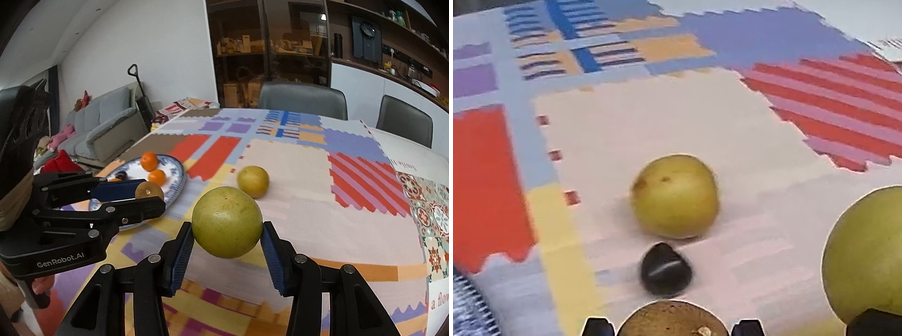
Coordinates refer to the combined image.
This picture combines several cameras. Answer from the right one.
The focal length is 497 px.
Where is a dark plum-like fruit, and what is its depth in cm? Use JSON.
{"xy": [665, 268], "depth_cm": 24.7}
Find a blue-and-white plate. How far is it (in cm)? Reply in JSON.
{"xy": [468, 306], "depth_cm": 23.0}
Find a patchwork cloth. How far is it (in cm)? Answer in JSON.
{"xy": [645, 113], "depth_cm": 39.1}
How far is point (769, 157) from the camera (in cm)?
35.6
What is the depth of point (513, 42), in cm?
49.3
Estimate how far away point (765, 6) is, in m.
0.615
